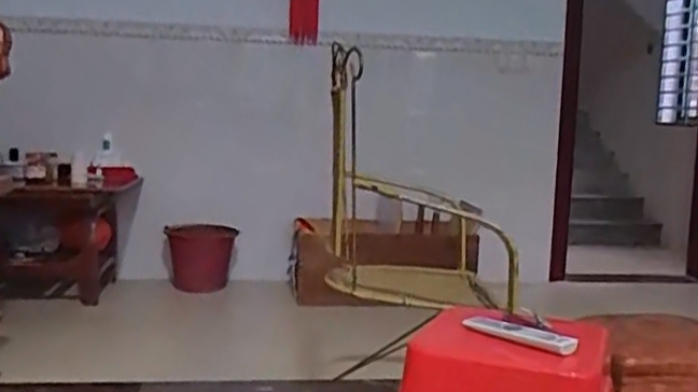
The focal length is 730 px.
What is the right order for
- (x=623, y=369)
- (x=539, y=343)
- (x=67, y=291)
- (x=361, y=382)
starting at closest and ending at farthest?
(x=539, y=343)
(x=623, y=369)
(x=361, y=382)
(x=67, y=291)

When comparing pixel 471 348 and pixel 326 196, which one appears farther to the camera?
pixel 326 196

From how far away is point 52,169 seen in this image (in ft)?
8.729

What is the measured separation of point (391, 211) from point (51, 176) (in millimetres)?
1309

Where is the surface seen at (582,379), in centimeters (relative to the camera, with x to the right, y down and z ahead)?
(31.2, 24.6, 97.2)

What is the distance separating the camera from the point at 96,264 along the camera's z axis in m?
2.813

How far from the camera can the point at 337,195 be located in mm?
1659

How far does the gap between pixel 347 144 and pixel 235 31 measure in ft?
4.773

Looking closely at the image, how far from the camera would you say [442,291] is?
5.577ft

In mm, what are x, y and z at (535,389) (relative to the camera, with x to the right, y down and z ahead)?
(260, 269, 1012)

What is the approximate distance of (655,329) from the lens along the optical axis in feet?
5.033

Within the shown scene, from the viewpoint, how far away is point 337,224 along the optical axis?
5.393 feet

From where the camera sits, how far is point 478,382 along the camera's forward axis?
40.72 inches

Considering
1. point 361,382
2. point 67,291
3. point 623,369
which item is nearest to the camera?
point 623,369

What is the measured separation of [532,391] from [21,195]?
2191 mm

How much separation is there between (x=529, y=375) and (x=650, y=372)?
0.583 m

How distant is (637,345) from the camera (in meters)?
1.491

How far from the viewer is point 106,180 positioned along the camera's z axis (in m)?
2.830

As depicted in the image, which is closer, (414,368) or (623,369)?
(414,368)

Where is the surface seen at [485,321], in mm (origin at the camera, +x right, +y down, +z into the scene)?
(212, 195, 1132)

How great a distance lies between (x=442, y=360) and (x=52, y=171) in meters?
2.046

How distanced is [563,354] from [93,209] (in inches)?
81.94

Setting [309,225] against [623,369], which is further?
[309,225]
